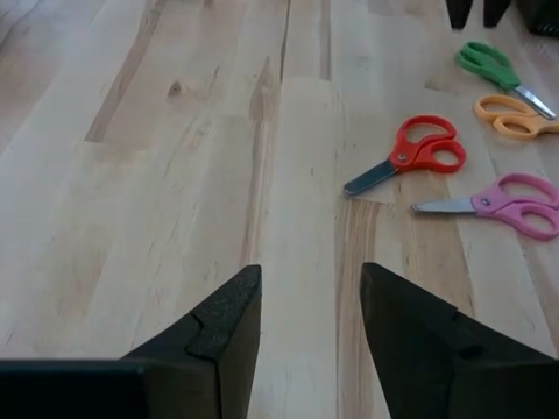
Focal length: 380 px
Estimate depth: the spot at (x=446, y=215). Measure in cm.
About 26.0 centimeters.
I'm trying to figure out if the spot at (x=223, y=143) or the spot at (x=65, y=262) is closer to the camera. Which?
The spot at (x=65, y=262).
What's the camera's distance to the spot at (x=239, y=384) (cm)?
About 7.7 centimeters.
